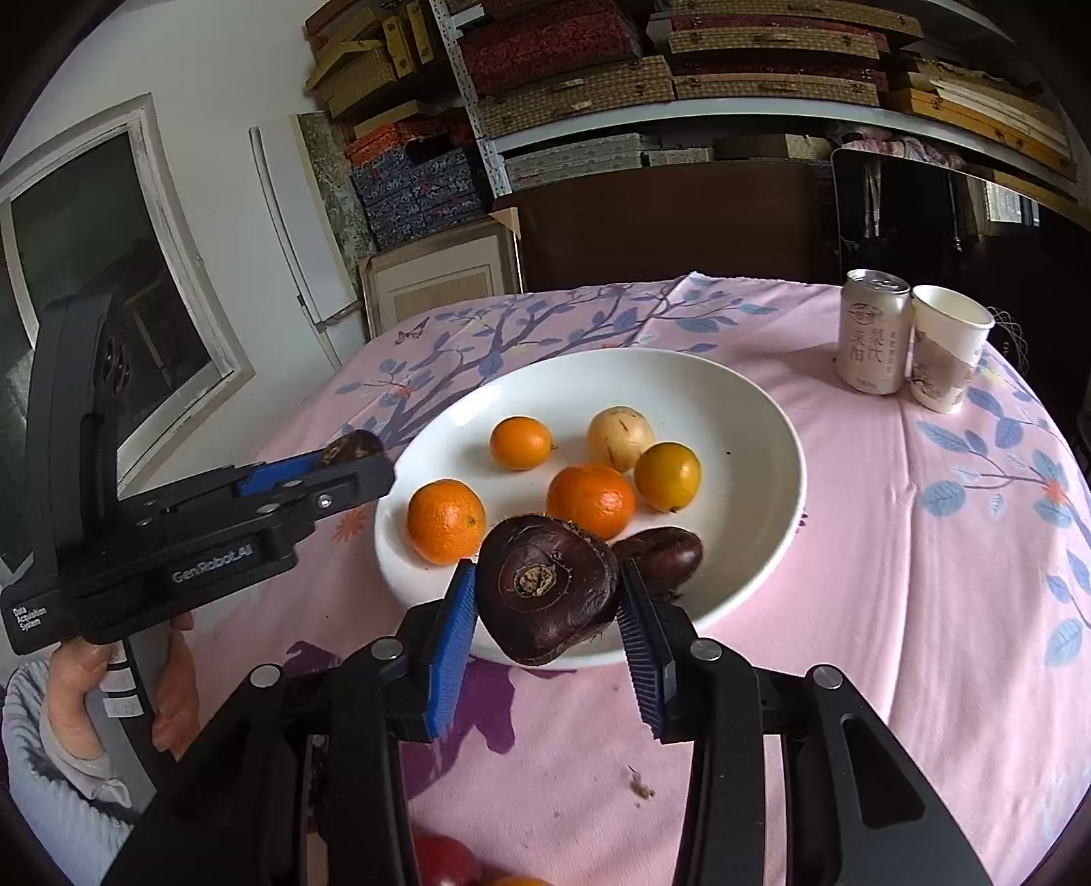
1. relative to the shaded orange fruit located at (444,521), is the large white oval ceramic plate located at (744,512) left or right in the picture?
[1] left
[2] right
[2]
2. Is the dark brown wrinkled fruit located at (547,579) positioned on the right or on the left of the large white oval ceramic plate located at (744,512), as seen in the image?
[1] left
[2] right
[1]
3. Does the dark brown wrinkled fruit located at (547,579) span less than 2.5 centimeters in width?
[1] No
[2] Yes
[1]
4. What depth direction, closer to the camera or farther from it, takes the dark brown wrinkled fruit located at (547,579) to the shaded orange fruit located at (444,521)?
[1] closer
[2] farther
[2]
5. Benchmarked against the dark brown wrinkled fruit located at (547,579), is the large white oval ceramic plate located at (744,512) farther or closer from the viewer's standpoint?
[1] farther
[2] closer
[1]
